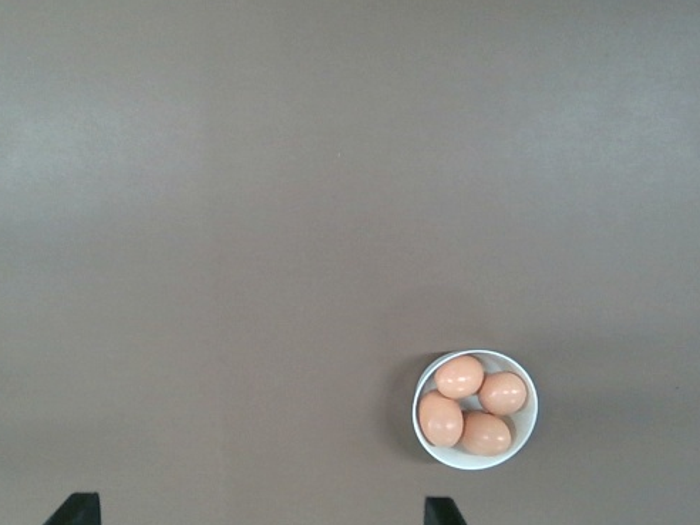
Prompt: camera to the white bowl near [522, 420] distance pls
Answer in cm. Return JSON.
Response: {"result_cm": 53.3}

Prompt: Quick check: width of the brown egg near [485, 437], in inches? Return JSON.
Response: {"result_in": 1.7}

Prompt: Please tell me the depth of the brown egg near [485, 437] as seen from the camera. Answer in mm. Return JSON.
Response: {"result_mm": 516}

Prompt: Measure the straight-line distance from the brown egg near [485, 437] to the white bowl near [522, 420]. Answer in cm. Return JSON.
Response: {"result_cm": 4.7}

